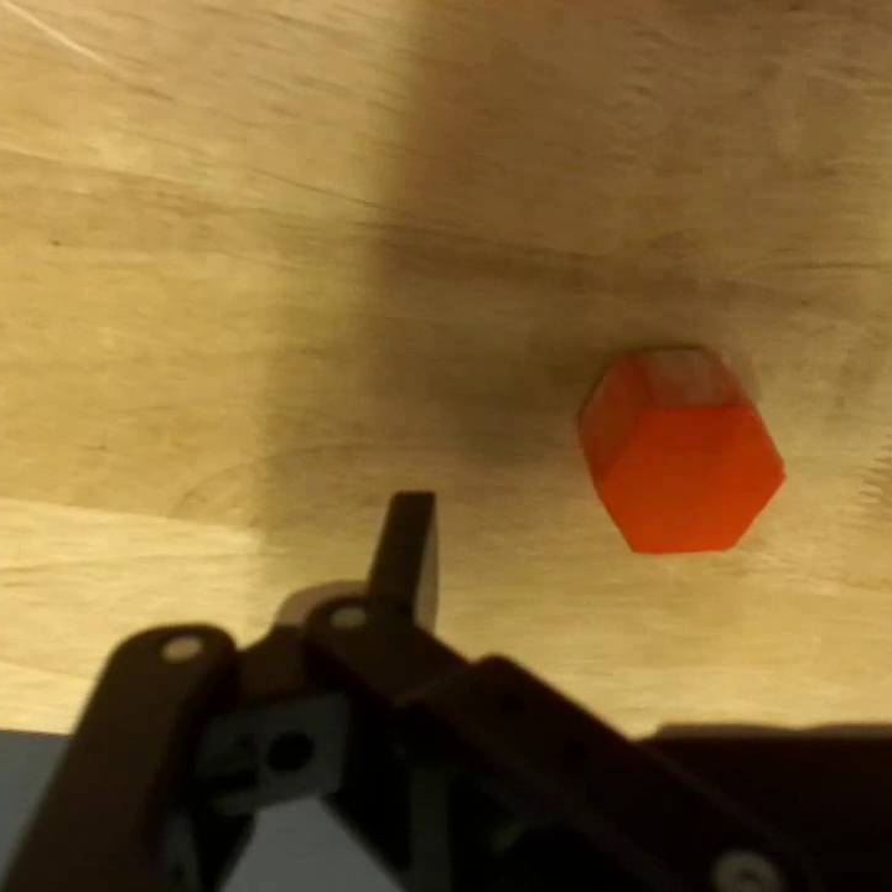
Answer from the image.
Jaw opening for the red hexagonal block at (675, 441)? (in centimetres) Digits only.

3.4

